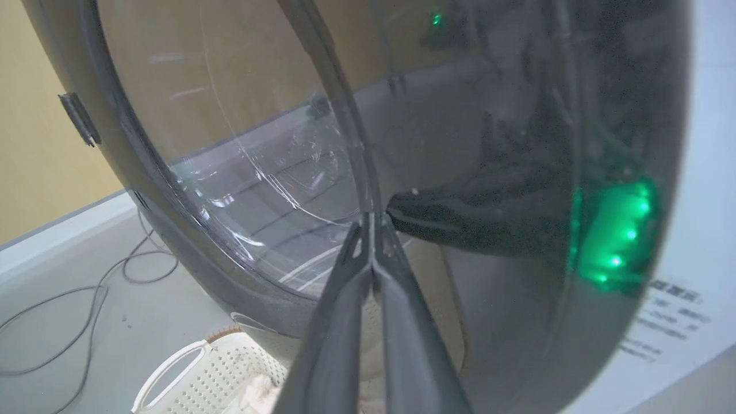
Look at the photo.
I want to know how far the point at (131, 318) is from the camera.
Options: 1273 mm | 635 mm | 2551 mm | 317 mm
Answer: 635 mm
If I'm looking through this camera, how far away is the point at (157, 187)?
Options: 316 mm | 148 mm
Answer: 316 mm
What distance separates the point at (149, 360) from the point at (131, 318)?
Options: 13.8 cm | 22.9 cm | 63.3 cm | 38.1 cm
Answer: 13.8 cm
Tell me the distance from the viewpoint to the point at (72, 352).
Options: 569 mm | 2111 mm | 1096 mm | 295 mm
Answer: 569 mm
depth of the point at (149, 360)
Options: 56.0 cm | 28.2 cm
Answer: 56.0 cm
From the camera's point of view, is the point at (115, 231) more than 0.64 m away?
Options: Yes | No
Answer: Yes
